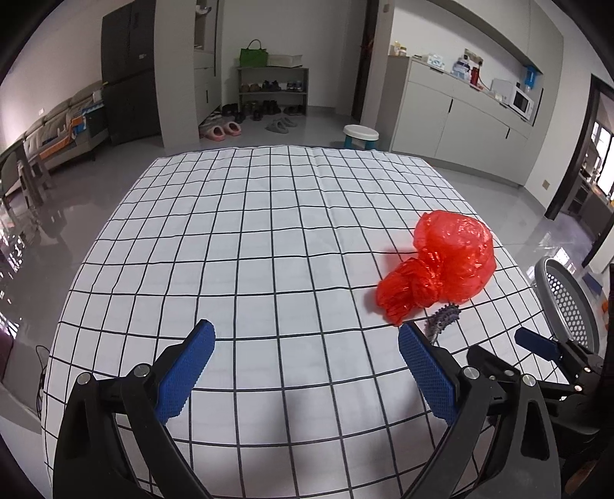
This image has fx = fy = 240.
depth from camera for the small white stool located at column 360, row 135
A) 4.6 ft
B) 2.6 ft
A)
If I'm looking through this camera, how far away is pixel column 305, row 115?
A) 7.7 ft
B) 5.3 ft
A)
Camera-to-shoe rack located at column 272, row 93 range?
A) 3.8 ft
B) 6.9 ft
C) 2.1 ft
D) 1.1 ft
B)
